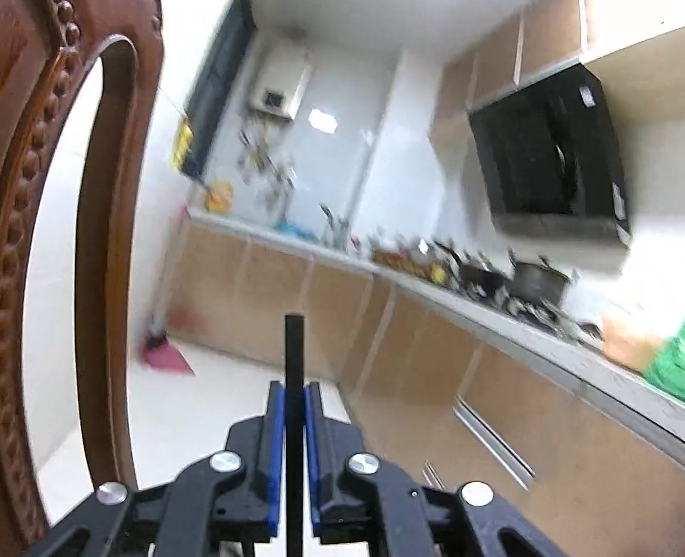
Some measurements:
Looking at this photo, what's the depth of the surface at (73, 431)?
(A) 2.29 m
(B) 1.45 m
(C) 0.92 m
(D) 3.63 m
(C)
What's the z-distance of the surface at (26, 161) from the camera?
(A) 0.07 m
(B) 0.11 m
(B)
Looking at this photo, would you say the surface at (335, 45) is nearer to the camera than the surface at (596, 252)?
(A) No
(B) Yes
(A)
please estimate depth for the surface at (475, 74)
(A) 0.85 m
(B) 0.41 m
(C) 3.75 m
(D) 1.79 m
(D)
distance camera the surface at (417, 164)
(A) 2.35 m
(B) 3.59 m
(C) 1.54 m
(D) 1.01 m
(A)
Estimate the distance from the camera to the surface at (321, 134).
(A) 1.60 m
(B) 2.51 m
(B)
